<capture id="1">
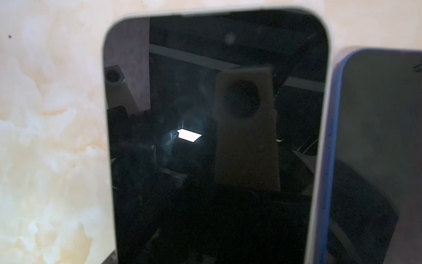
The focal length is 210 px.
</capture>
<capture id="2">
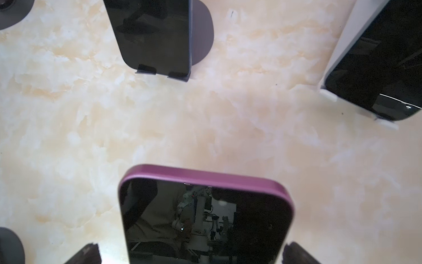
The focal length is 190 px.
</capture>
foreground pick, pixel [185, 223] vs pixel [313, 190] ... pixel [185, 223]
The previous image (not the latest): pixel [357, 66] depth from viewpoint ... 9.7 cm
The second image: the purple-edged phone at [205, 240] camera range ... 8.1 cm
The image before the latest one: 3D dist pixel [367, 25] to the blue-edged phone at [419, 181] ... 7.1 cm
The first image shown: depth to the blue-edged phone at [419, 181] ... 9.4 cm
